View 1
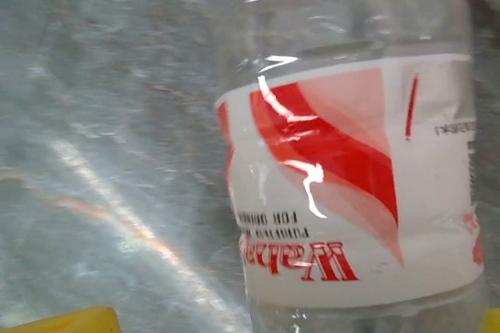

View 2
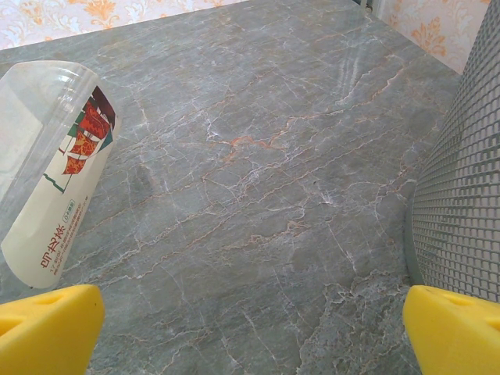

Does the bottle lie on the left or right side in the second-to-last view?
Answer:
right
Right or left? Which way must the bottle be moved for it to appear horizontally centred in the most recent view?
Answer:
right
